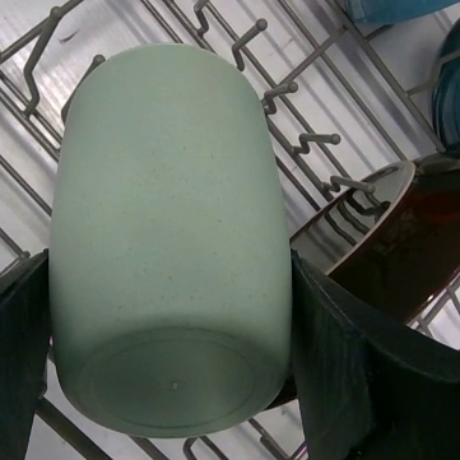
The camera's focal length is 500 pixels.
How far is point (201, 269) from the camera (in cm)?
10.7
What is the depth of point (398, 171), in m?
0.212
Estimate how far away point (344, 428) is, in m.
0.084
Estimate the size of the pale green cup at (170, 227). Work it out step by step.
Real size ≈ 11.1 cm
Opposite edges: (170, 45), (170, 436)
Apparent size = 436 - 45 = 391 px
